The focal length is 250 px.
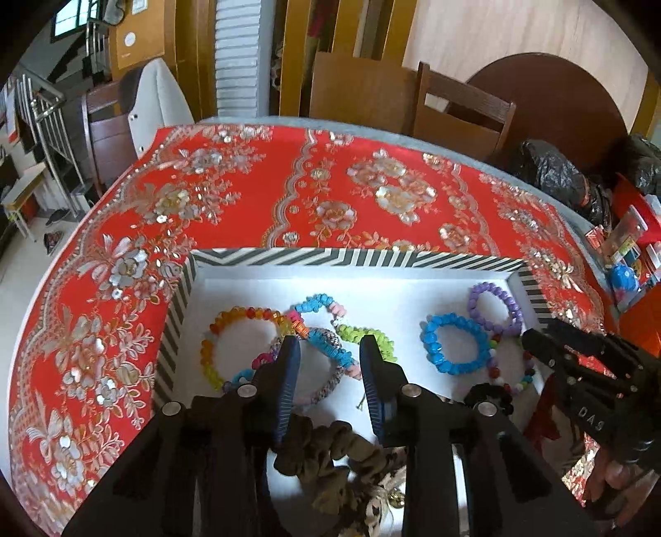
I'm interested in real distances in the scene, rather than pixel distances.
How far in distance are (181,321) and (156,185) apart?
0.242m

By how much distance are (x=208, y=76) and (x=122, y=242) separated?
90.4 centimetres

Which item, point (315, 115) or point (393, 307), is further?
point (315, 115)

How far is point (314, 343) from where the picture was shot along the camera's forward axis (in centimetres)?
17.4

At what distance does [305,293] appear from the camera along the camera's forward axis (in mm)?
201

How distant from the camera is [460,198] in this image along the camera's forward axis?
0.337m

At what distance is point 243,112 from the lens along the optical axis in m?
0.831

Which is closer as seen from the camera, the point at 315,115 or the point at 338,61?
the point at 338,61

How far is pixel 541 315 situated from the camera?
194 mm

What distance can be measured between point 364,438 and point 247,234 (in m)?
0.205

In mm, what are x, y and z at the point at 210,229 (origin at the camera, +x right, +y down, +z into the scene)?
(-123, -49, 236)

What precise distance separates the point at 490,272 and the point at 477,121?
0.841 metres

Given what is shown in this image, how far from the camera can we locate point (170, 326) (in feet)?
0.450

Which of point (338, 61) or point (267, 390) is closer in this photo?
point (267, 390)

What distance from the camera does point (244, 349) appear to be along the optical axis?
167 mm

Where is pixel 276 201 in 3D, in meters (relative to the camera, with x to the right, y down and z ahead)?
(-0.061, -0.085, 0.272)

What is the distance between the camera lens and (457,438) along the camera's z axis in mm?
62

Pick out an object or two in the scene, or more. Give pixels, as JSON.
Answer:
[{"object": "blue toy", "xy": [624, 281]}, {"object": "purple bracelet", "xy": [475, 306]}, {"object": "black scrunchie", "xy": [492, 397]}, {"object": "blue bracelet", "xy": [428, 331]}, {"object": "black plastic bag", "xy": [554, 174]}, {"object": "orange-yellow bracelet", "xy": [248, 314]}]
